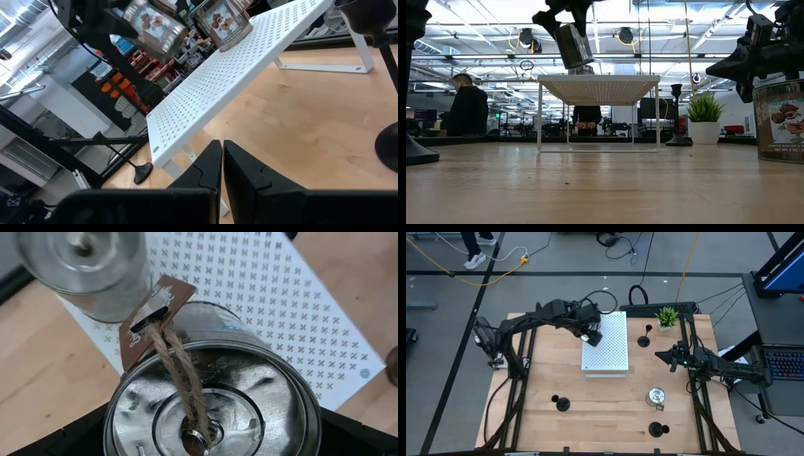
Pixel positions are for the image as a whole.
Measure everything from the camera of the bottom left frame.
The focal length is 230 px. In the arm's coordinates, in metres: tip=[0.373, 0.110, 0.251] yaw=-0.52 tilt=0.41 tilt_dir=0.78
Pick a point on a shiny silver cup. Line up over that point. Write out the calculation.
Shiny silver cup: pixel (213, 428)
Spot straight below the gripper: (200, 405)
Gap right in the picture ≈ -0.003 m
Gap up in the picture ≈ -0.003 m
Picture right, in the arm's axes = (cos(yaw), sin(yaw)) = (cos(-0.52), sin(-0.52)) = (0.868, -0.497)
Picture up, in the arm's axes = (-sin(yaw), cos(yaw)) = (0.497, 0.868)
Move = gap right * picture right + gap up * picture up = -0.003 * (0.868, -0.497) + (-0.003) * (0.497, 0.868) = (-0.004, -0.001) m
Target = tip + move = (0.373, 0.110) + (-0.004, -0.001) = (0.369, 0.109) m
Length of the move = sqrt((-0.004)^2 + (-0.001)^2) = 0.004 m
Lined up before the move (within 0.02 m)? 0.004 < 0.02, so yes
